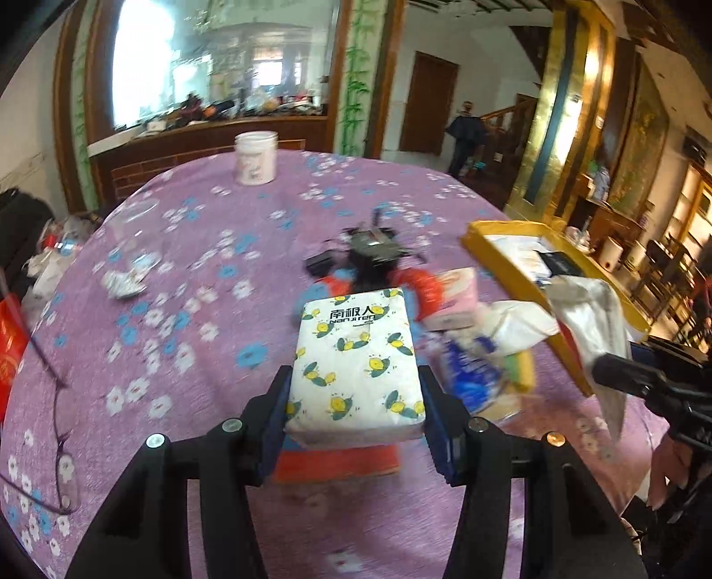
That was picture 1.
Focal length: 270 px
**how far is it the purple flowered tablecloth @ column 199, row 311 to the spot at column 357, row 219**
29.2 centimeters.

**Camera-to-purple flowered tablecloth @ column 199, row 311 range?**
24.1 centimeters.

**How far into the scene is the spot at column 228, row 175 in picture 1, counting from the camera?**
54.5 centimeters.

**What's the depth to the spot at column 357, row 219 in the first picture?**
43.8 centimeters.

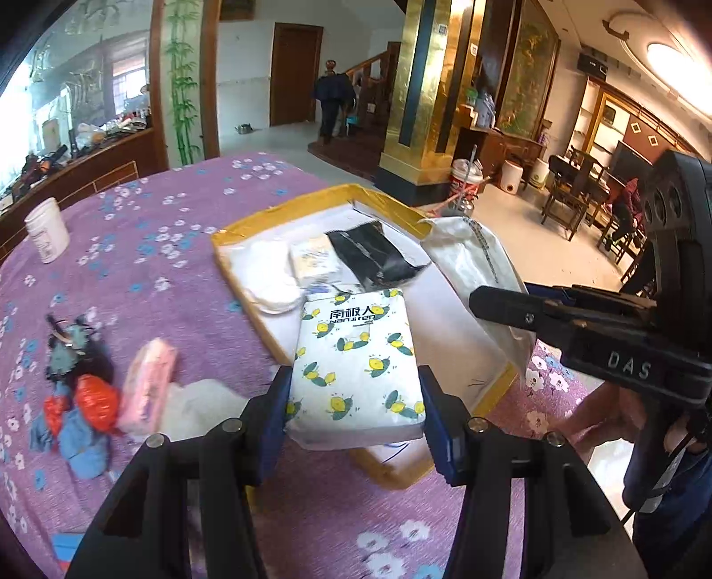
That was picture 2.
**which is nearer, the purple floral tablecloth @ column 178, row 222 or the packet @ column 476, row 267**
The packet.

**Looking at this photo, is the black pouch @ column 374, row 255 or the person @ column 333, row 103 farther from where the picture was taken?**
The person.

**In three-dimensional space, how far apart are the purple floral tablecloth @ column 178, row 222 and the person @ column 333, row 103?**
294.2 centimeters.

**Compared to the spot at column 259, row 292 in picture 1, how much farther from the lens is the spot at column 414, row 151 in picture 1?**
428.9 centimeters.

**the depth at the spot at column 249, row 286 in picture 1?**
28.5 centimeters.

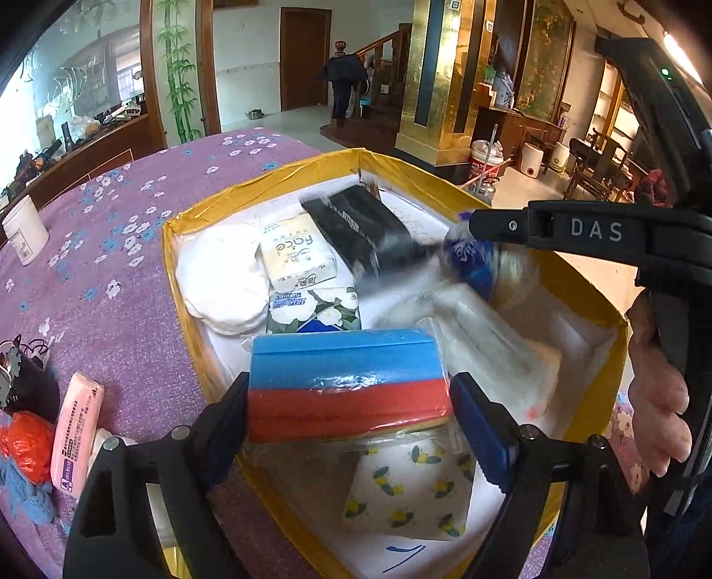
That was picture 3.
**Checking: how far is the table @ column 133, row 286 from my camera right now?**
19.6 centimeters.

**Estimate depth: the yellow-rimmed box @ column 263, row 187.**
24.3 centimeters.

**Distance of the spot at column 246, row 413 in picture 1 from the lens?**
8.4 centimeters.

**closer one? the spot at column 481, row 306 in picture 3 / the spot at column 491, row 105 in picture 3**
The spot at column 481, row 306 in picture 3.

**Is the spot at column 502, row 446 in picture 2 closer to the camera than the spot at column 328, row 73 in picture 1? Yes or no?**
Yes.

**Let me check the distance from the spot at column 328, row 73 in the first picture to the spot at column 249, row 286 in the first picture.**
125.2 centimeters.

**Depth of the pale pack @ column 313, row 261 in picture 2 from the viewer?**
29.0 centimeters.

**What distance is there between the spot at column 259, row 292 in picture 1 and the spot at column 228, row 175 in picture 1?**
43.5 centimeters.

